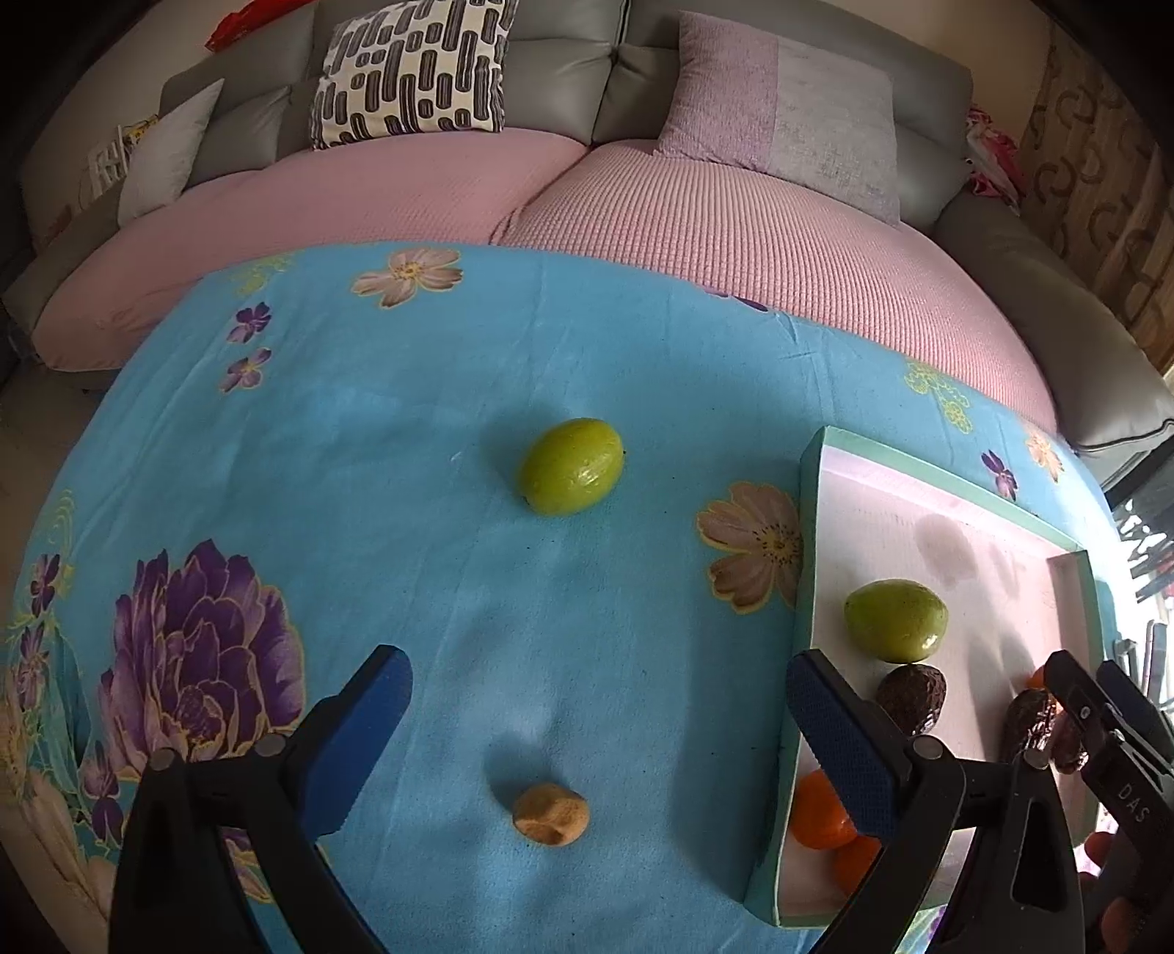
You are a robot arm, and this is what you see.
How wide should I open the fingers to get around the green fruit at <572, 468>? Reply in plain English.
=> Width-wise, the green fruit at <572, 468> comes in at 49 mm.
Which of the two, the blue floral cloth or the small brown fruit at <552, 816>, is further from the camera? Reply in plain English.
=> Of the blue floral cloth and the small brown fruit at <552, 816>, the camera is farther from the blue floral cloth.
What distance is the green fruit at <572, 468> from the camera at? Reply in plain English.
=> Relative to the camera, the green fruit at <572, 468> sits at a depth of 188 mm.
